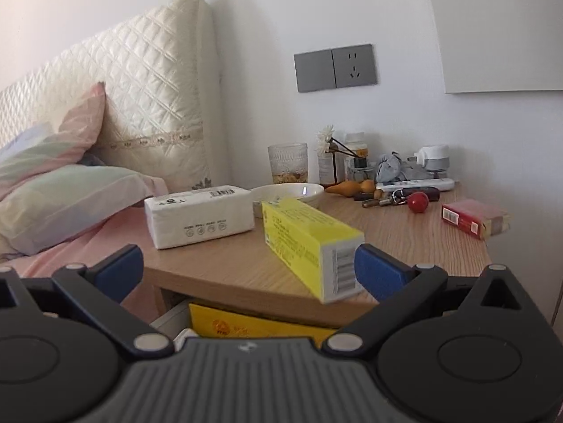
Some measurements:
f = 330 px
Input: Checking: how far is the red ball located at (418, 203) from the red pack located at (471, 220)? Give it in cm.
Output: 11
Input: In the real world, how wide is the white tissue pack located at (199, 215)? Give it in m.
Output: 0.07
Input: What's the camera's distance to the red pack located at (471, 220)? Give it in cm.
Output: 30
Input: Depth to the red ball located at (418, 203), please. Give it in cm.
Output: 41
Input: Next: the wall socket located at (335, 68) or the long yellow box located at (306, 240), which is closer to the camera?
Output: long yellow box
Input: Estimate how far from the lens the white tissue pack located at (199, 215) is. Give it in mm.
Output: 403
